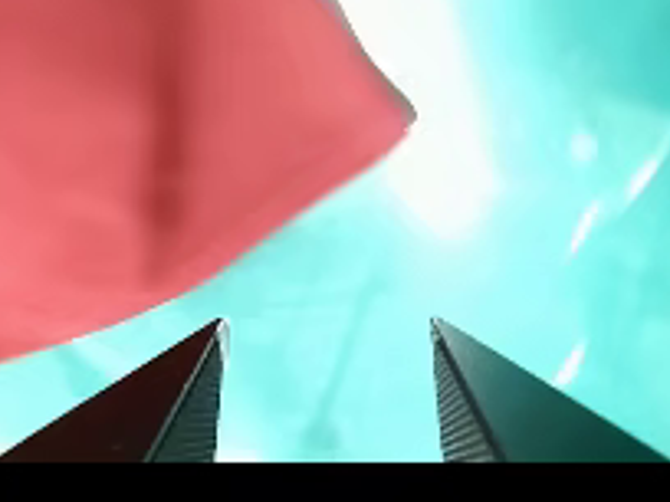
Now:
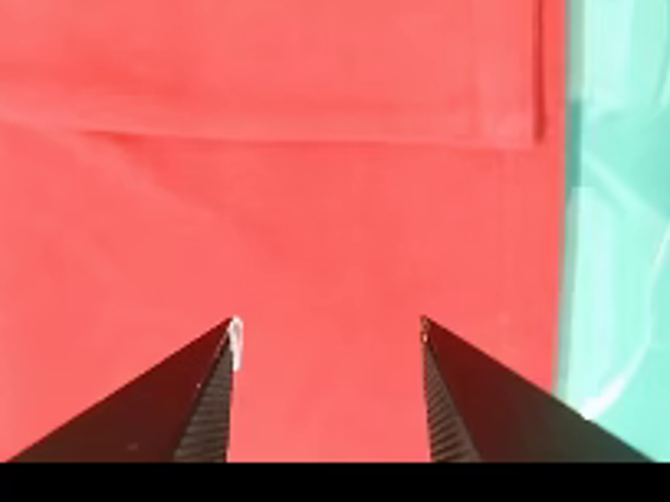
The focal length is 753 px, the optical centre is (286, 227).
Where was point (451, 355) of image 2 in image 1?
on the gripper
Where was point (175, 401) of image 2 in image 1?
on the gripper
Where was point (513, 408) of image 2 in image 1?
on the gripper
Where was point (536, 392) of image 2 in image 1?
on the gripper
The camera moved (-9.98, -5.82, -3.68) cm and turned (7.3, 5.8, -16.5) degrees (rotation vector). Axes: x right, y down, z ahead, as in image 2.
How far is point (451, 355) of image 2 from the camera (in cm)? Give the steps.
Match in image 1: it moves with the camera, so can't triangulate
Depth ≈ 15.3 cm
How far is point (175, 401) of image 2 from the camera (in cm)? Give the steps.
Match in image 1: it moves with the camera, so can't triangulate
Depth ≈ 12.3 cm
